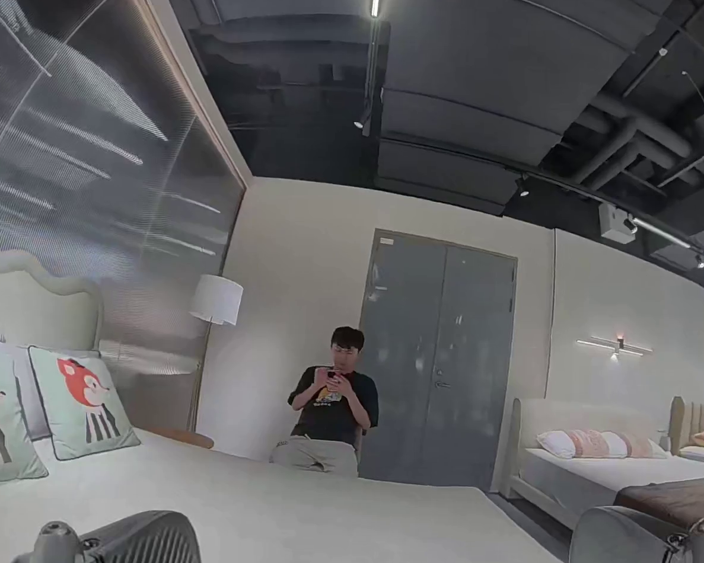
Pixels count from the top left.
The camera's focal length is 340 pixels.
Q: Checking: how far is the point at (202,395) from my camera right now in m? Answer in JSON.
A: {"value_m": 2.83}
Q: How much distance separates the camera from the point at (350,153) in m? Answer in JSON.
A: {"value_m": 3.58}
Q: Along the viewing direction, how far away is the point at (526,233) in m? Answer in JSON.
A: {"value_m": 3.30}
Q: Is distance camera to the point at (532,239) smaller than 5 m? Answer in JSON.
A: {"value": true}
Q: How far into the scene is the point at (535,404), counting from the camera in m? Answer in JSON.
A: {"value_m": 2.63}
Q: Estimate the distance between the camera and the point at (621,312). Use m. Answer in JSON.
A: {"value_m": 2.99}
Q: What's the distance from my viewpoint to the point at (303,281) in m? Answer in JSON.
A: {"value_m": 3.16}
